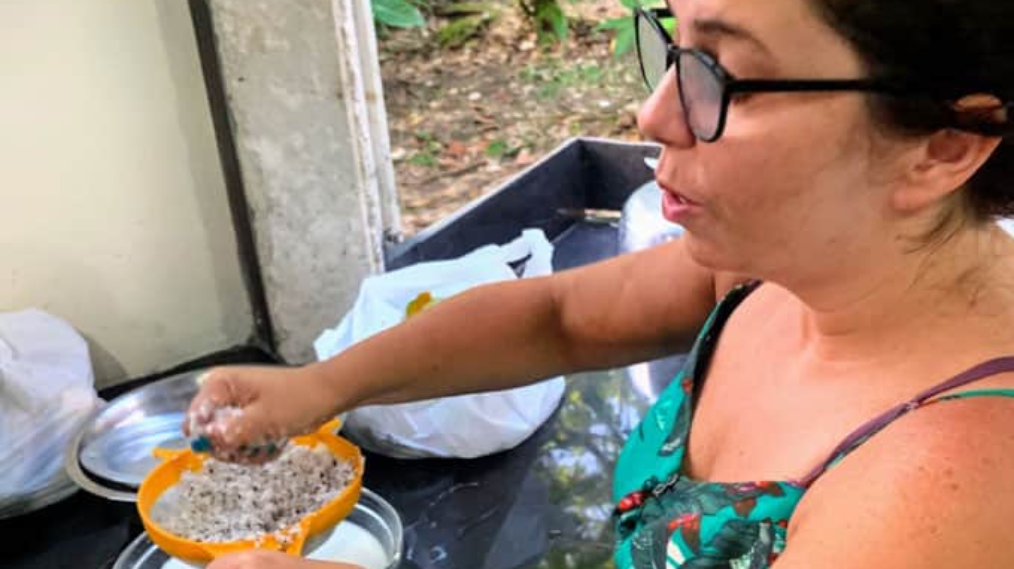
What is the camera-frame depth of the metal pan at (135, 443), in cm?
160.8
